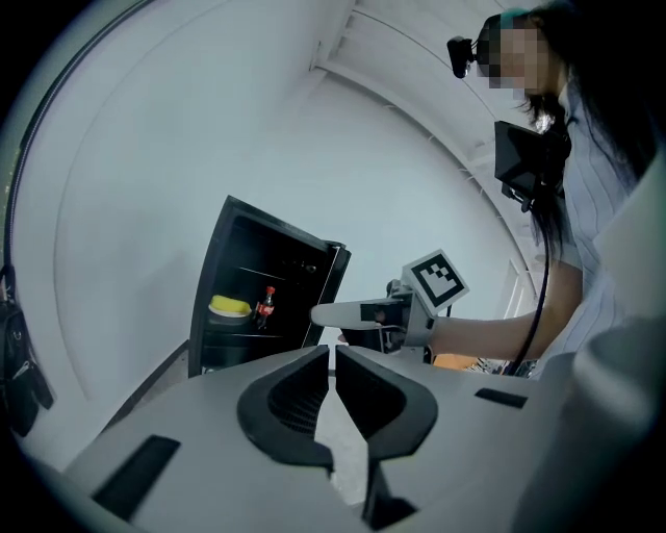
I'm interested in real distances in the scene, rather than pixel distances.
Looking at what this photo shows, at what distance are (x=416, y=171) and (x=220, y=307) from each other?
6.195 feet

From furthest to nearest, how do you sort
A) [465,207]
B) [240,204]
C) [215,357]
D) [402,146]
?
[465,207], [402,146], [215,357], [240,204]

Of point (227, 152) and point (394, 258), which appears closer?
point (227, 152)

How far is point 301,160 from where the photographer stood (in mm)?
1052

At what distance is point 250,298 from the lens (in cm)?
63.2

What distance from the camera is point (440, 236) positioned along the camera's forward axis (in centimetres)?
149.4

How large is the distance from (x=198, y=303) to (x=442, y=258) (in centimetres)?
50.5

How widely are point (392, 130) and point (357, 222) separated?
3.582 feet

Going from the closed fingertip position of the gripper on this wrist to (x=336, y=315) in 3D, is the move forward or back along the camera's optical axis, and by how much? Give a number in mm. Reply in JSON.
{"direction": "forward", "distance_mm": 65}

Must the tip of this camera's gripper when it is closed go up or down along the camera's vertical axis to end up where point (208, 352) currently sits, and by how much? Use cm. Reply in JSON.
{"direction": "down", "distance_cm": 34.8}

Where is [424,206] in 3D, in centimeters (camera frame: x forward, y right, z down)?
(139.6, 90.8, -60.3)

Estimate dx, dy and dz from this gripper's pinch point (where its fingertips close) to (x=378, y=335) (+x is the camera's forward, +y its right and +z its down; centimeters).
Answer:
(6.8, 4.6, 3.1)

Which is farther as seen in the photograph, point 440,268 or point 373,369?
point 440,268

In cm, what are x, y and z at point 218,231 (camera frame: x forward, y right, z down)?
(31.6, -27.1, -8.2)

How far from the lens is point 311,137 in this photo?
3.443 ft

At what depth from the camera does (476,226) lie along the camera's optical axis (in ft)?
5.549

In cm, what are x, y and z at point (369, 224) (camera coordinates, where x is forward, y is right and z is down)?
(126.0, 30.1, -35.1)

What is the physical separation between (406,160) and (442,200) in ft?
1.988

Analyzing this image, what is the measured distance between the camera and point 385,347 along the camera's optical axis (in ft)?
0.583

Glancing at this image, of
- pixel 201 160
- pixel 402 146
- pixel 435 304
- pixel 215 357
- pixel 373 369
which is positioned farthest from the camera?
pixel 402 146

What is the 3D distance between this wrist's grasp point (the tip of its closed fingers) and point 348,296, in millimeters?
1180

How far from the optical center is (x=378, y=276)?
132.7 cm

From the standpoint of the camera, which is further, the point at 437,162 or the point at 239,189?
the point at 437,162

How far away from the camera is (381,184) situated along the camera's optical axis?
1252 millimetres

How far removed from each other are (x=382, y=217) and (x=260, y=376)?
138.6 cm

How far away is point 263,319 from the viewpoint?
0.529m

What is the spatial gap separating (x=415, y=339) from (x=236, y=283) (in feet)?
2.225
